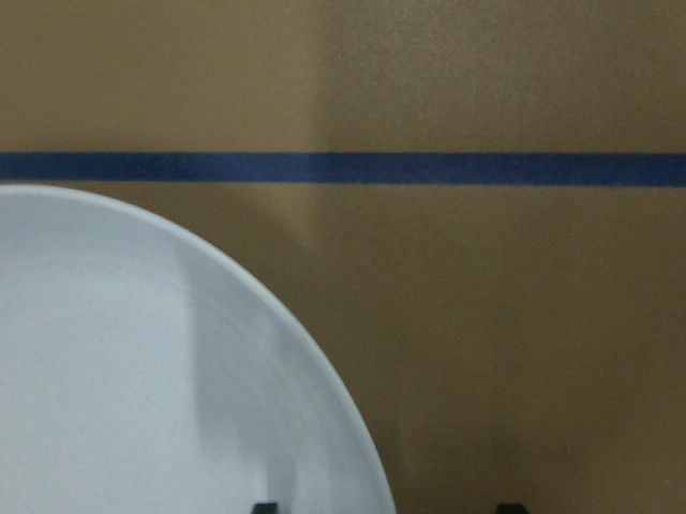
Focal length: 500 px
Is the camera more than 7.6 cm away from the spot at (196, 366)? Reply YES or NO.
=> YES
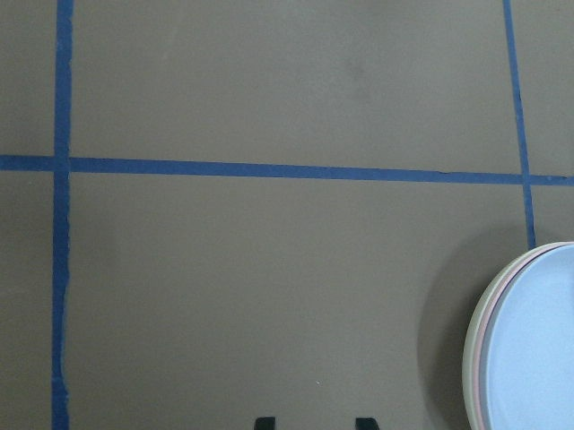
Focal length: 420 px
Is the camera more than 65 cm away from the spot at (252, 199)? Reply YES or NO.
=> NO
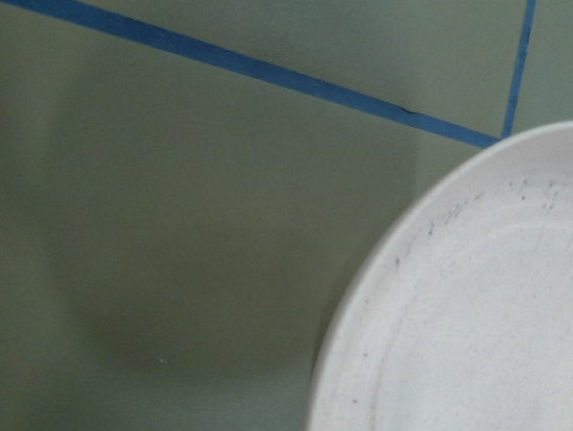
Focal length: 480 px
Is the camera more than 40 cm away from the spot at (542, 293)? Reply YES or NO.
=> NO
